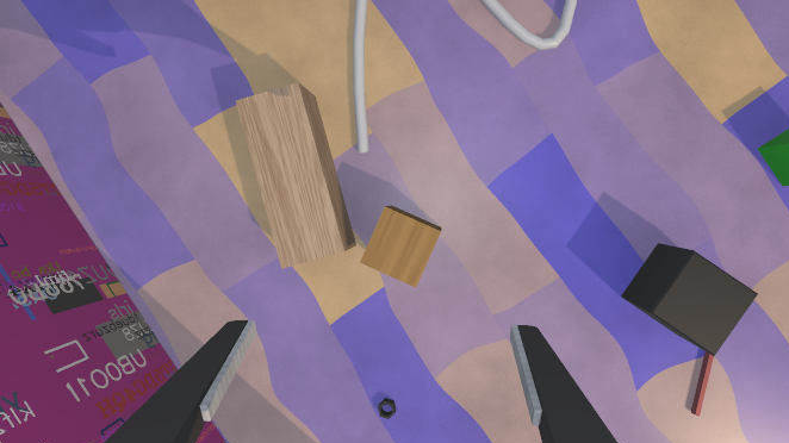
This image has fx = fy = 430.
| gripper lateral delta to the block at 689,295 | 14.7 cm to the right. |
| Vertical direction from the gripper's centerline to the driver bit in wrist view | Down. |
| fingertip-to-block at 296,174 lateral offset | 6.0 cm to the left. |
